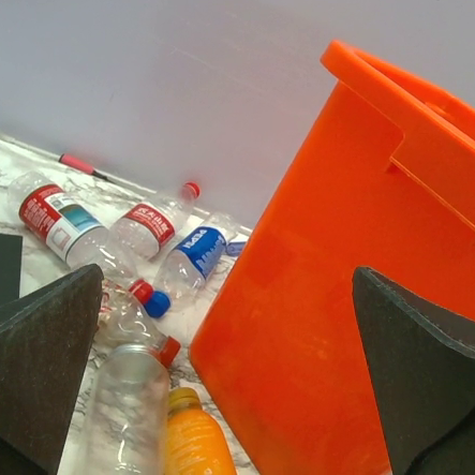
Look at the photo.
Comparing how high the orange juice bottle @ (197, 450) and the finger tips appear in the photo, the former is lower.
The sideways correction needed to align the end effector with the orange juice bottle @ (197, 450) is 4 centimeters to the left.
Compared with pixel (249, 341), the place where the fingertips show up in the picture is higher.
